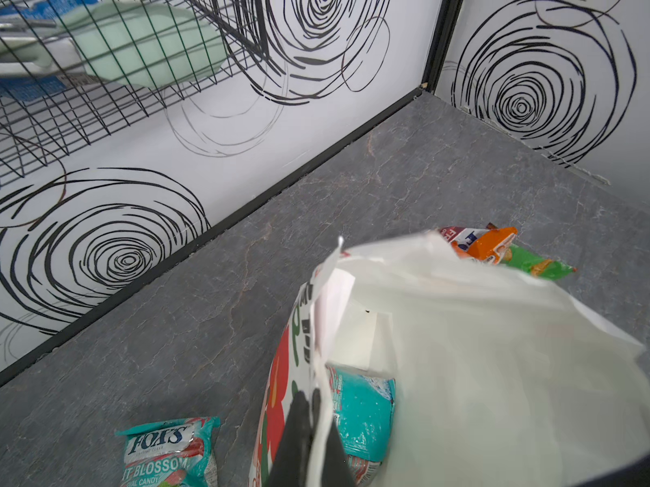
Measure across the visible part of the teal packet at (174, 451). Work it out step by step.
True span ≈ 10.5 cm
Opposite edges: (124, 451), (213, 451)
Span in the image = 213 - 124 = 89 px
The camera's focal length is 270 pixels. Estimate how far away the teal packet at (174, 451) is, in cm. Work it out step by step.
Depth = focal length × true span / span in the image = 270 × 10.5 / 89 = 31.9 cm
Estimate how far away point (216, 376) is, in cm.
38.6
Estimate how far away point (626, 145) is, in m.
0.477
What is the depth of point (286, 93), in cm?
46.6
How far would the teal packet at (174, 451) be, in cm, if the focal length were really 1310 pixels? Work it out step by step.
Depth = focal length × true span / span in the image = 1310 × 10.5 / 89 = 154.6 cm
